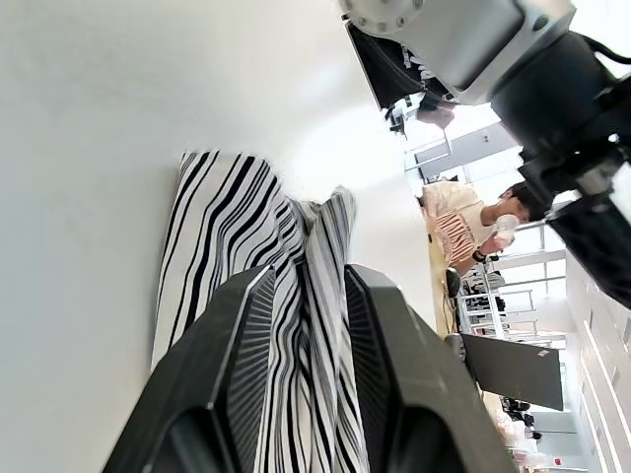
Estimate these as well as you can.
Q: Camera distance of the striped cloth near (x=222, y=256)?
(1) 0.343 m (2) 0.080 m (3) 0.166 m
A: 3
Q: Where along the depth axis is the spot at (x=65, y=87), counting from the camera?
(1) 0.067 m (2) 0.127 m
A: 2
Q: Depth estimate for the spot at (x=615, y=232), please.
(1) 0.237 m (2) 0.136 m (3) 0.079 m (4) 0.410 m
A: 2
Q: Give me the depth of the spot at (x=174, y=236).
(1) 0.150 m (2) 0.212 m
A: 1
Q: What's the straight distance from the spot at (x=174, y=236) over to the striped cloth near (x=222, y=256)?
(1) 0.027 m (2) 0.044 m
A: 1
Q: From where this photo was taken, how far away is the spot at (x=543, y=186)?
(1) 0.694 m (2) 0.078 m (3) 0.161 m (4) 0.335 m
A: 3
Q: Which one is more in the foreground, the spot at (x=146, y=211) or the spot at (x=85, y=305)?
(1) the spot at (x=146, y=211) (2) the spot at (x=85, y=305)
A: 2
Q: Along the viewing direction, how far away is the spot at (x=572, y=207)?
(1) 0.103 m (2) 0.147 m
A: 2
